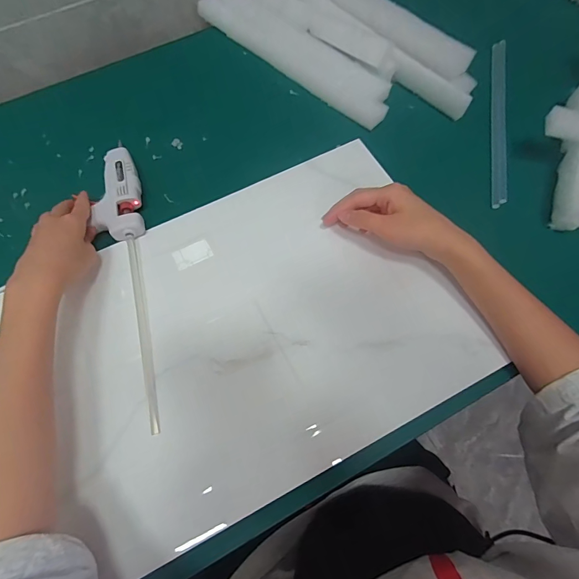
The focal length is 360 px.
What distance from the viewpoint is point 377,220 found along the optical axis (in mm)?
358

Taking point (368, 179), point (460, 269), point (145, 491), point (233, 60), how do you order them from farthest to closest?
point (233, 60) → point (368, 179) → point (460, 269) → point (145, 491)

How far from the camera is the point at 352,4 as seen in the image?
20.19 inches

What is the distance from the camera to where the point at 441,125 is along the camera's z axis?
48.6 centimetres

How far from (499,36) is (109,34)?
21.88 inches

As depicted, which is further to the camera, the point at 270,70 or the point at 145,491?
the point at 270,70

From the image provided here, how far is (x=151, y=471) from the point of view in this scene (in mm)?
300

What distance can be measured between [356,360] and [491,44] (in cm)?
51.3

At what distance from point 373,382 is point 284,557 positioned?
0.840 feet

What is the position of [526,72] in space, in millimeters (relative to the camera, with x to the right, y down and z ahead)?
(312, -285, 520)

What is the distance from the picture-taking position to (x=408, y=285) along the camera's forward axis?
381mm

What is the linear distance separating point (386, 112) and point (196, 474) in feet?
1.518

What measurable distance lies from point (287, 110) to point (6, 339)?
41.1cm

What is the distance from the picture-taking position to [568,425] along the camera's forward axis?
321 mm

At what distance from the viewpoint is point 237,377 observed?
1.111ft

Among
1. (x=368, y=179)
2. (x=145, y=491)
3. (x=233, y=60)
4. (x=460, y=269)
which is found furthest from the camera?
(x=233, y=60)

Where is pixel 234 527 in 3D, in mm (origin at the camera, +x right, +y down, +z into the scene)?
(-47, 204, 298)

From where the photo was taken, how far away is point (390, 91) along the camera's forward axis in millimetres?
489

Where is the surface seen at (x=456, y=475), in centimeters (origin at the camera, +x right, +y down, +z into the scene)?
(45.6, 51.5, 101.3)

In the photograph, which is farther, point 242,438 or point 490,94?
point 490,94

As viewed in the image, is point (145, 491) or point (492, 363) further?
point (492, 363)

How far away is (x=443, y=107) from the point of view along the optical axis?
1.590ft
